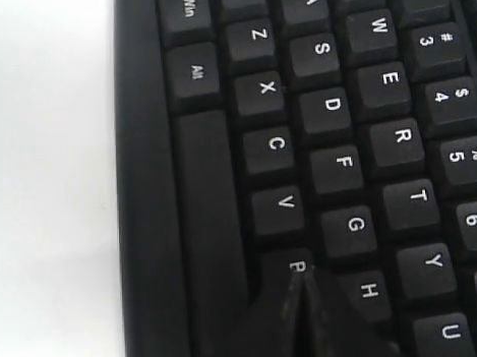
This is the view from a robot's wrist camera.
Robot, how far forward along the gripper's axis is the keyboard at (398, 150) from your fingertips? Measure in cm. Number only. 4.0
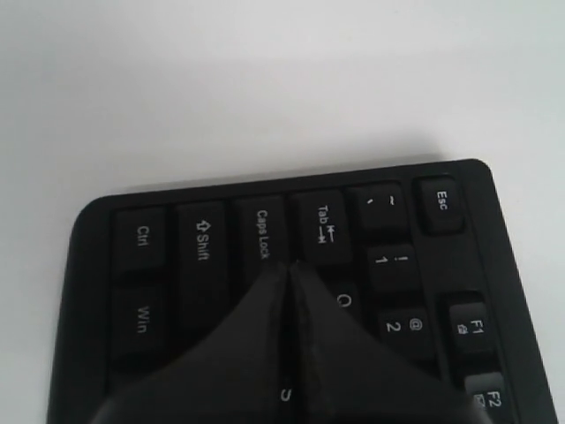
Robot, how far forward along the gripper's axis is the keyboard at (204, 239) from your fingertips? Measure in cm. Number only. 2.0
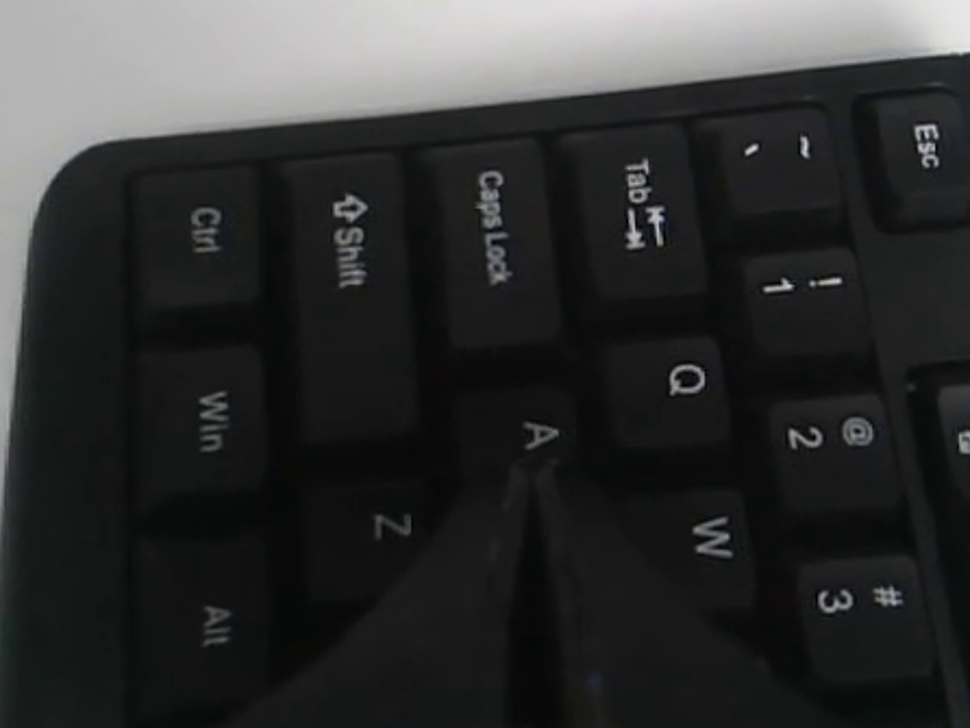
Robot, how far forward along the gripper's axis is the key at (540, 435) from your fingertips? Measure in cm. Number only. 1.6
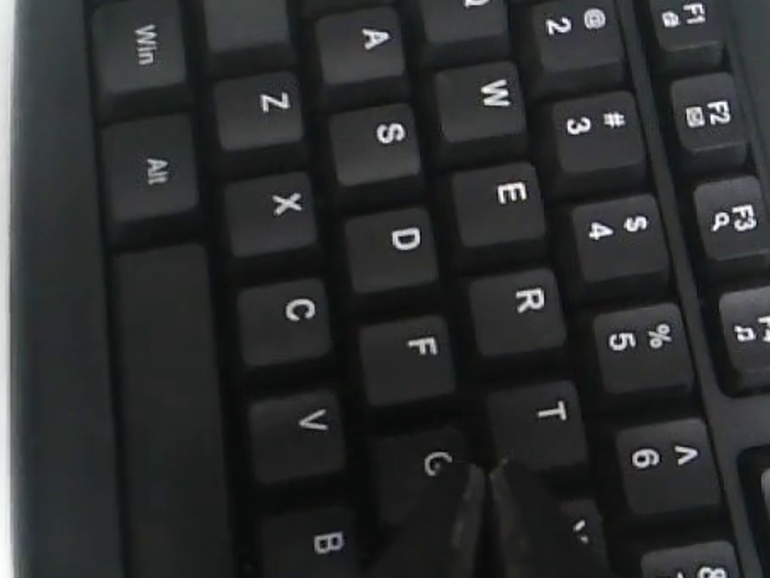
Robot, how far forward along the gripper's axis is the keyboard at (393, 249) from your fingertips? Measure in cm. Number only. 3.4
